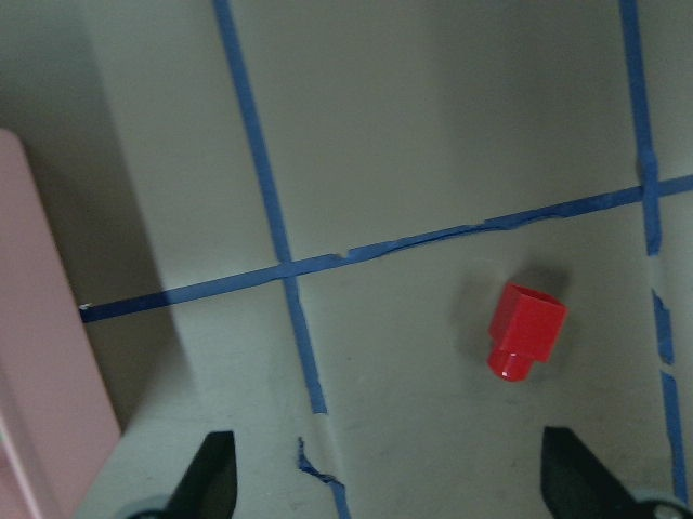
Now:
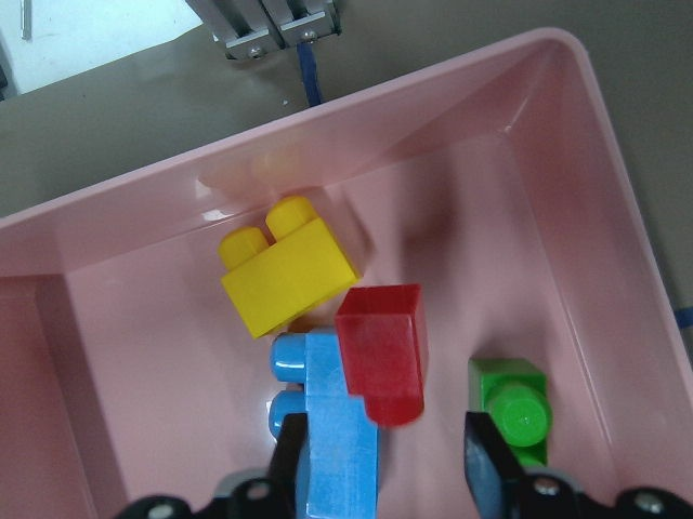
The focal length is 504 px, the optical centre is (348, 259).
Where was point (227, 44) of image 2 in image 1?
out of view
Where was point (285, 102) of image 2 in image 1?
out of view
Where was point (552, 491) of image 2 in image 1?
on the gripper
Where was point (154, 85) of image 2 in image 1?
out of view
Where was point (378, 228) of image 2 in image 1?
out of view
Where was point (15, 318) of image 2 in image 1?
out of view
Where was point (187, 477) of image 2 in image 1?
out of view
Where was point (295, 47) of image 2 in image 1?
out of view
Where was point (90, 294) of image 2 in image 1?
out of view
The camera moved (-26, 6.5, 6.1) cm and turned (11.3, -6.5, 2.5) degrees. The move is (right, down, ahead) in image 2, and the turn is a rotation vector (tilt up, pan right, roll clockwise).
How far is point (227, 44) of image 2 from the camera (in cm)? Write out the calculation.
Same point in image 1: out of view, so can't triangulate
Depth ≈ 28.0 cm
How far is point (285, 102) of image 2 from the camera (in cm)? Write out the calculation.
Same point in image 1: out of view, so can't triangulate
Depth ≈ 29.9 cm
